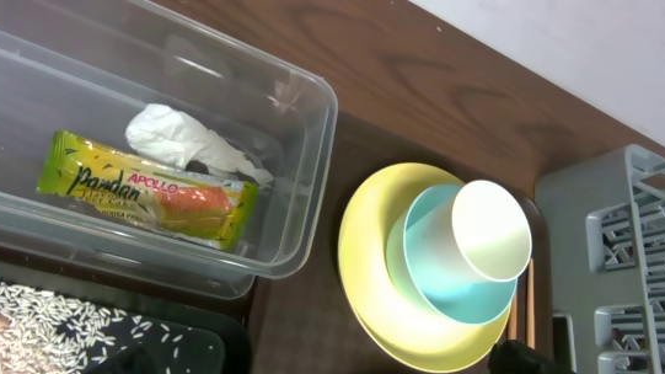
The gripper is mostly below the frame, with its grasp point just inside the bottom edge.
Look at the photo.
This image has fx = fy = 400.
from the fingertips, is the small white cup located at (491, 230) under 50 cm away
Yes.

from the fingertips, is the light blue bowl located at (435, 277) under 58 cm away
Yes.

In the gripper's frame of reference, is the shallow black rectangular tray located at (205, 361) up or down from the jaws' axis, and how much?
Down by 13.5 cm.

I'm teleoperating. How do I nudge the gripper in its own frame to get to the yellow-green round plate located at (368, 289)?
Right by 3.9 cm, down by 12.5 cm, forward by 20.5 cm.

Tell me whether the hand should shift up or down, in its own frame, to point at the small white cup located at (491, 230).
Down.

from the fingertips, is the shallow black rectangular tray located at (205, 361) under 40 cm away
Yes.

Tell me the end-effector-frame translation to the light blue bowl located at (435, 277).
Right by 9.1 cm, down by 10.6 cm, forward by 19.4 cm.

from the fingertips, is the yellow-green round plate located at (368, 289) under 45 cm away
Yes.

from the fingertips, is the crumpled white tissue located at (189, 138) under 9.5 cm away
No.

